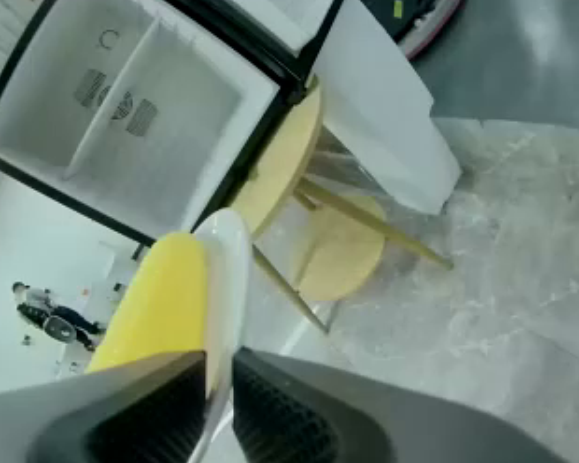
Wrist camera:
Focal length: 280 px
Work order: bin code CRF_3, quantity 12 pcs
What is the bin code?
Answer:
The bin code is CRF_3.
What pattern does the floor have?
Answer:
The pale grey floor has a marble-like pattern with light veins.
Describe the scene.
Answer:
The view is tilted, with a gripper at the bottom holding a thin white object beside a smooth yellow one. Behind them are a white, black-edged container with a divider and round light-wood furniture on a pale floor. A person is in the background at the left.
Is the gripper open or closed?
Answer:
It is closed around a thin white object.
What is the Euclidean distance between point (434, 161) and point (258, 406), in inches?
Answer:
37.8 inches.
